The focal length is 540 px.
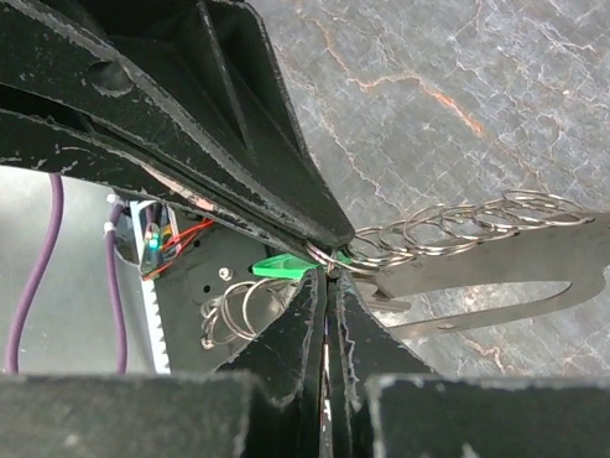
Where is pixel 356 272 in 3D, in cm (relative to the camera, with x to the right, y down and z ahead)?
(1.5, 1.3, 15.6)

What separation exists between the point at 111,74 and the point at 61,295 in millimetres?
413

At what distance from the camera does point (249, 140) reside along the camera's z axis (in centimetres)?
15.0

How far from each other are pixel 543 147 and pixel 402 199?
0.339ft

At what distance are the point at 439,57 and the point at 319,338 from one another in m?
0.366

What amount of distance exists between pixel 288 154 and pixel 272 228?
0.025m

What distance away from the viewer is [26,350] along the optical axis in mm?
479

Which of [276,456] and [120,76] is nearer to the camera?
[276,456]

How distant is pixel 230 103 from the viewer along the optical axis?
0.149 m

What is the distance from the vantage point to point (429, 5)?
0.430m

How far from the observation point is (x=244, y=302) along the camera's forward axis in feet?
1.321

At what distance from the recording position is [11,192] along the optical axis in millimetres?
553

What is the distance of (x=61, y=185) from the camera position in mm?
522

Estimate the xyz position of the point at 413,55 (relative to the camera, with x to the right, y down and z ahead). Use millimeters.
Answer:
(88, -140, 422)

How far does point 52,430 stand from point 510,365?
1.097ft

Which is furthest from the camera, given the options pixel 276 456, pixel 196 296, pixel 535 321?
pixel 196 296

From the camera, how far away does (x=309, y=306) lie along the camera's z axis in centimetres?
11.2

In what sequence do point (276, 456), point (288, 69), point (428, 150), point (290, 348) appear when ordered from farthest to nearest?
point (288, 69) → point (428, 150) → point (290, 348) → point (276, 456)

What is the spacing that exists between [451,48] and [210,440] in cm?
42.6

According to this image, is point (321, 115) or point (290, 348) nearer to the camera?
point (290, 348)

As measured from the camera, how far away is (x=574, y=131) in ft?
1.159

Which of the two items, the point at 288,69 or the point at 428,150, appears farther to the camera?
the point at 288,69

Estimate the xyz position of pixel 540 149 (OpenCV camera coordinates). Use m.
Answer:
(0.163, -0.055, 0.359)
